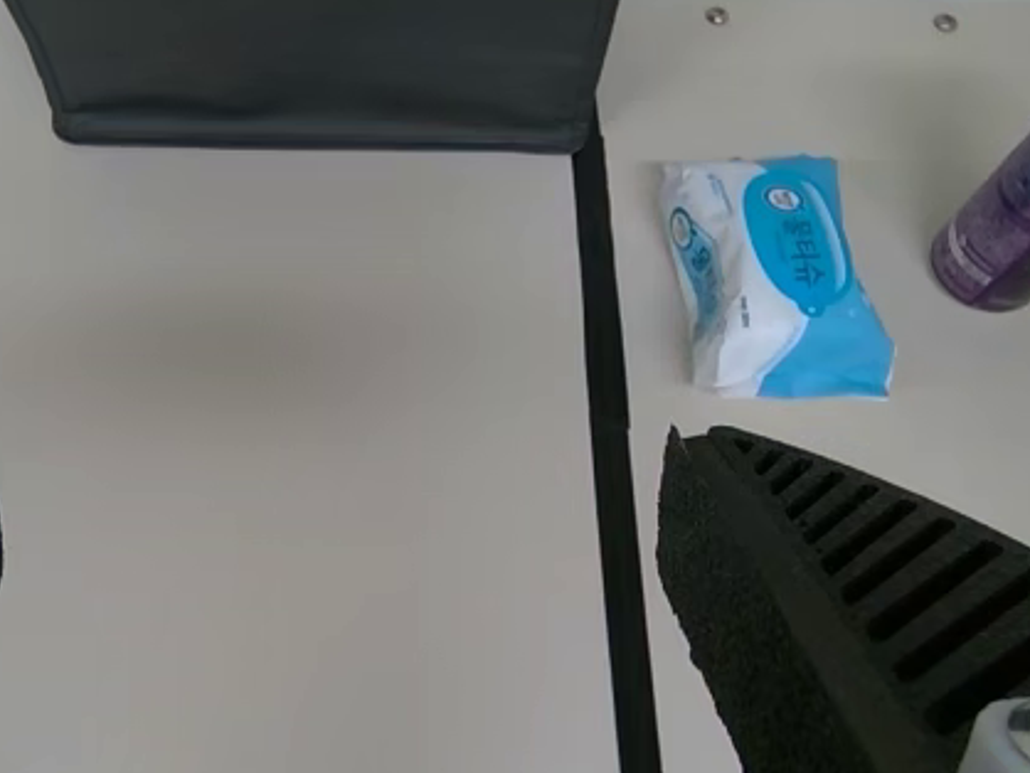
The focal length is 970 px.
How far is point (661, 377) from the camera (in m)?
0.484
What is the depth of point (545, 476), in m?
0.461
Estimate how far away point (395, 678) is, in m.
0.420
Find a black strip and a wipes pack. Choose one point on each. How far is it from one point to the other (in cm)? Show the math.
Black strip: at (597, 249), depth ~ 51.5 cm
Wipes pack: at (787, 323), depth ~ 43.7 cm
Offset across the image ~ 8.3 cm
Depth offset = 51.5 - 43.7 = 7.8 cm
Total distance = sqrt(offset across the image**2 + depth offset**2) = sqrt(8.3**2 + 7.8**2) = 11.4 cm
